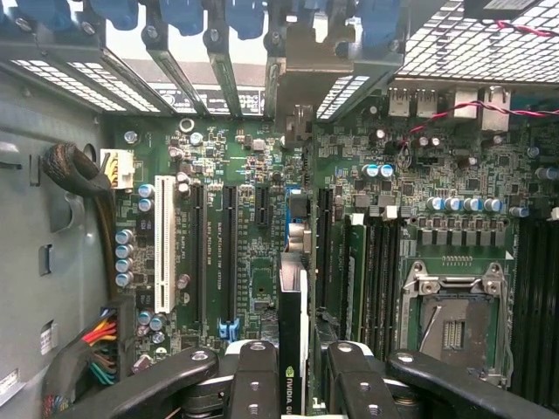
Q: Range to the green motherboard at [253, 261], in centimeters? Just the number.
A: 23.0
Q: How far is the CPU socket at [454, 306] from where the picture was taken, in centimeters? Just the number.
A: 23.8
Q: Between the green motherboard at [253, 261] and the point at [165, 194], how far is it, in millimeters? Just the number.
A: 71
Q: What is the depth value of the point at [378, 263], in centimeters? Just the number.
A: 23.0
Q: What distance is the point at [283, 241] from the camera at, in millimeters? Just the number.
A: 230
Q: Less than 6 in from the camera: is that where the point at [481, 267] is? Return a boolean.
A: False
